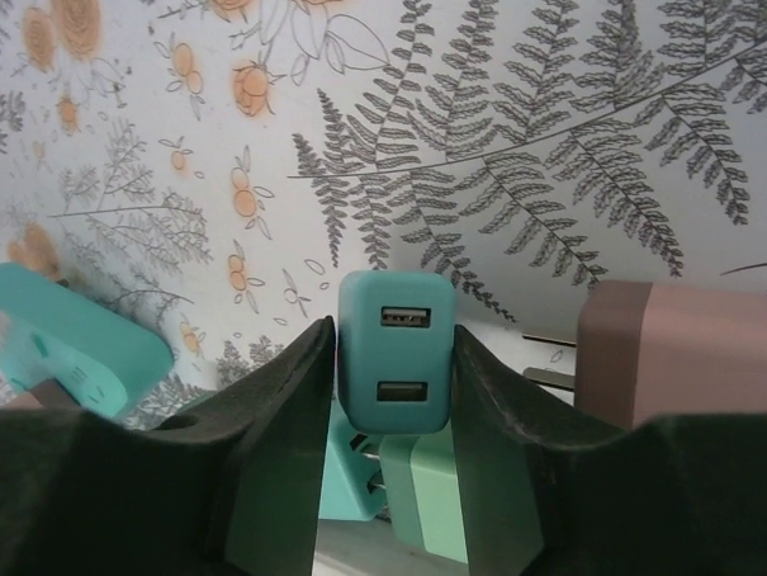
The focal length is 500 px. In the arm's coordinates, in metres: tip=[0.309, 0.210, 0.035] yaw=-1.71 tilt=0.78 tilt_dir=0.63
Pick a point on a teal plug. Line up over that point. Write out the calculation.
Teal plug: at (393, 354)
Where the gripper would land: (389, 333)
Gap right in the image ~ 0.012 m
Gap up in the image ~ 0.004 m
Image right, in the arm's axes = (cos(yaw), sin(yaw)) = (cos(-1.71), sin(-1.71)) = (-0.139, -0.990)
Image up, in the arm's axes = (-sin(yaw), cos(yaw)) = (0.990, -0.139)
Move = gap right * image right + gap up * image up = 0.012 * (-0.139, -0.990) + 0.004 * (0.990, -0.139) = (0.002, -0.012) m
New position = tip + move = (0.309, 0.210) + (0.002, -0.012) = (0.311, 0.198) m
Length of the move = sqrt(0.002**2 + (-0.012)**2) = 0.012 m
Lined up already (within 0.02 m)? 0.012 < 0.02, so yes
